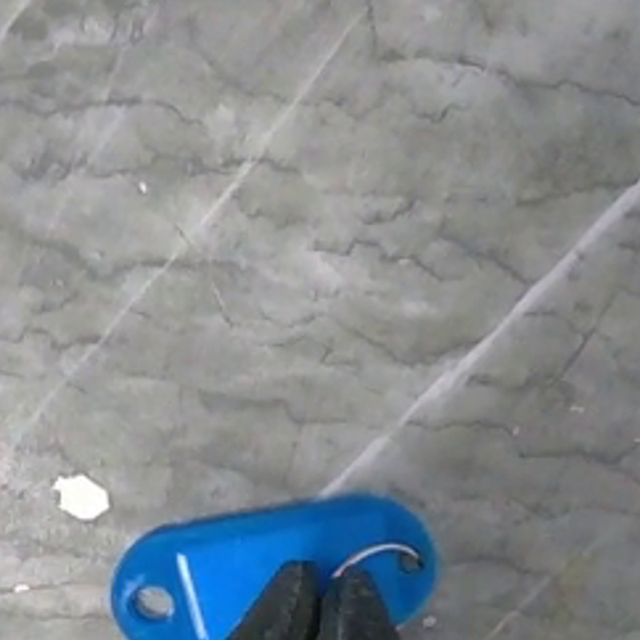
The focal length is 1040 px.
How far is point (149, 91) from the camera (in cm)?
13.7
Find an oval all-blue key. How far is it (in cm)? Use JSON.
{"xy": [191, 577], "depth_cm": 15.3}
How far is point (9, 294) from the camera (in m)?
0.144
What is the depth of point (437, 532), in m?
0.156
